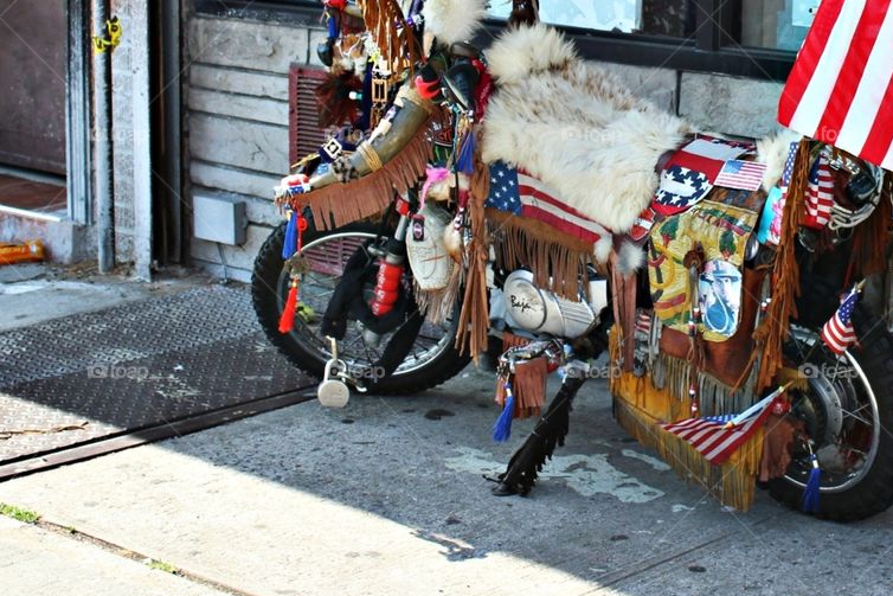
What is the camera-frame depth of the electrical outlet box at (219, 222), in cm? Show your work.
Edge pixels: (192, 219), (247, 219)
Physical span parallel to the image plane ≈ 24.7 cm
Span in the image = 247 - 192 = 55 px
Focal length ≈ 1670 px
Distance = focal length × physical span / span in the image = 1670 × 24.7 / 55 = 750.0 cm
